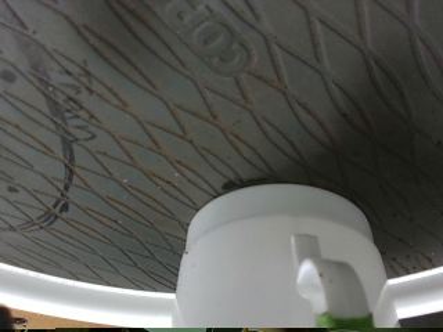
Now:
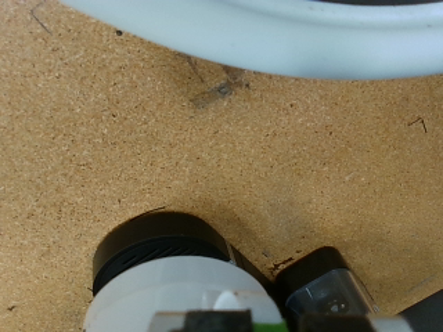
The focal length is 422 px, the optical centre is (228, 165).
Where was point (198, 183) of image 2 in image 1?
hidden
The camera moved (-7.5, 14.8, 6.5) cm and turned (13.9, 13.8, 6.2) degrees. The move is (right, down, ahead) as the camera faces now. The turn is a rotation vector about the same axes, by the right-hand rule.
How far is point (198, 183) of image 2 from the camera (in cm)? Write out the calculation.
In image 1: hidden, so can't triangulate
Estimated depth ≈ 35.8 cm
